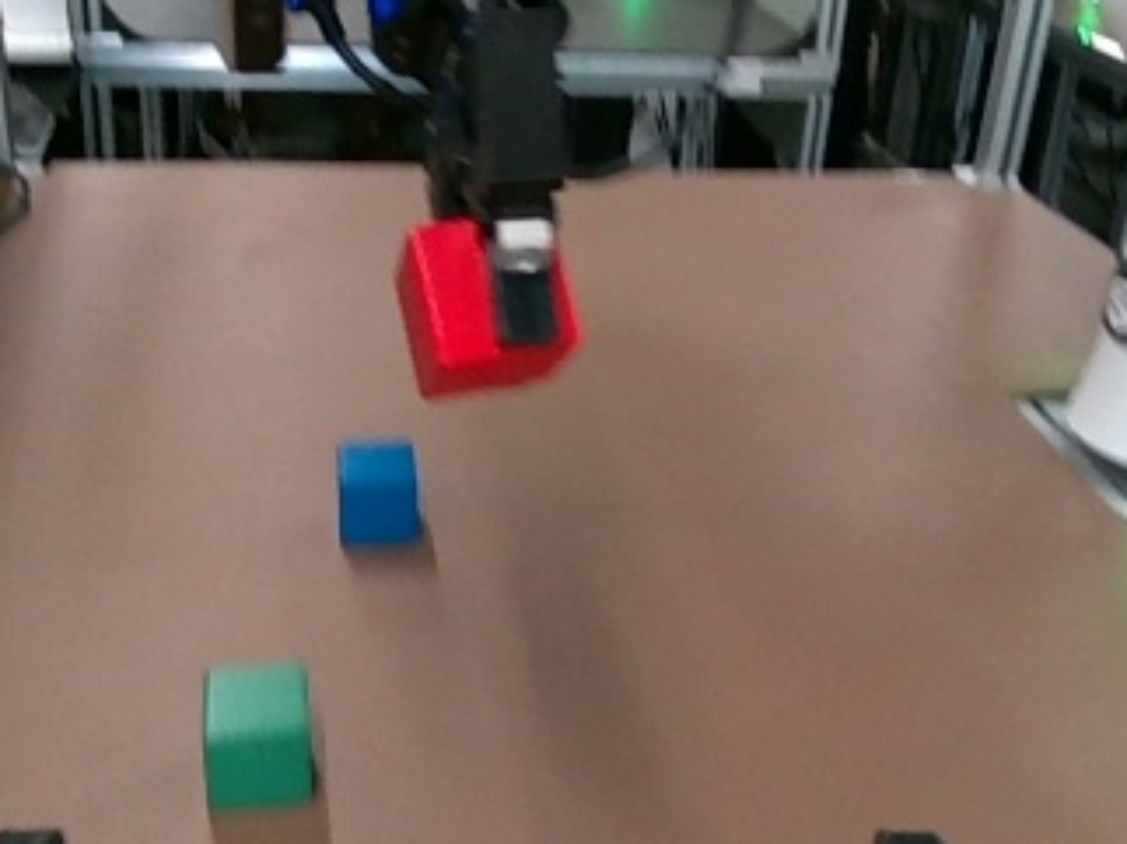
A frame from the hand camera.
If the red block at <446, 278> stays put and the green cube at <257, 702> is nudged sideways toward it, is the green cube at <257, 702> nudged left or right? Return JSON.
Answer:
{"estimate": "right"}
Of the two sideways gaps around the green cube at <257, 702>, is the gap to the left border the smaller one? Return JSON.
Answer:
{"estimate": "yes"}
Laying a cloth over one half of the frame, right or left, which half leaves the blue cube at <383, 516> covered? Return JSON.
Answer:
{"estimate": "left"}
